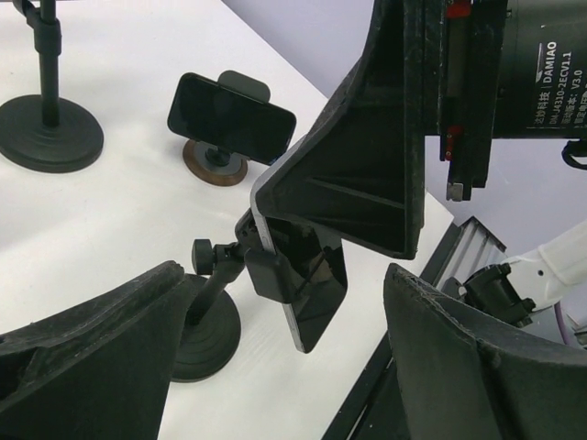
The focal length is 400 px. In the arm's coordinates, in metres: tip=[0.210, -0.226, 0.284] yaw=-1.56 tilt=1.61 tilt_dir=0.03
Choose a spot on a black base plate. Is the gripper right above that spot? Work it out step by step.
Black base plate: at (60, 148)
Where the gripper would land: (145, 436)
Error right in the picture: about -0.168 m
Error up in the picture: about 0.267 m
Picture right, in the arm's axes = (cos(yaw), sin(yaw)) = (cos(-1.56), sin(-1.56)) = (0.011, -1.000)
Picture up, in the arm's axes = (-sin(yaw), cos(yaw)) = (1.000, 0.011)
Move = error right * picture right + error up * picture up = -0.168 * (0.011, -1.000) + 0.267 * (1.000, 0.011) = (0.265, 0.171) m
Target = tip + move = (0.210, -0.226) + (0.265, 0.171) = (0.475, -0.055) m
Length of the move = sqrt(0.265^2 + 0.171^2) = 0.315 m
Lined up (within 0.02 m)? 0.315 >= 0.02, so no
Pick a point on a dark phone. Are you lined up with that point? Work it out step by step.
Dark phone: at (218, 116)
Where the gripper would land: (145, 436)
Error right in the picture: about -0.015 m (measured parallel to the ground, though from here the point appears right of the landing spot)
Error up in the picture: about 0.332 m
Picture right, in the arm's axes = (cos(yaw), sin(yaw)) = (cos(-1.56), sin(-1.56)) = (0.011, -1.000)
Picture up, in the arm's axes = (-sin(yaw), cos(yaw)) = (1.000, 0.011)
Move = error right * picture right + error up * picture up = -0.015 * (0.011, -1.000) + 0.332 * (1.000, 0.011) = (0.332, 0.019) m
Target = tip + move = (0.210, -0.226) + (0.332, 0.019) = (0.542, -0.207) m
Length of the move = sqrt(0.332^2 + 0.019^2) = 0.333 m
Lined up (within 0.02 m)? 0.333 >= 0.02, so no
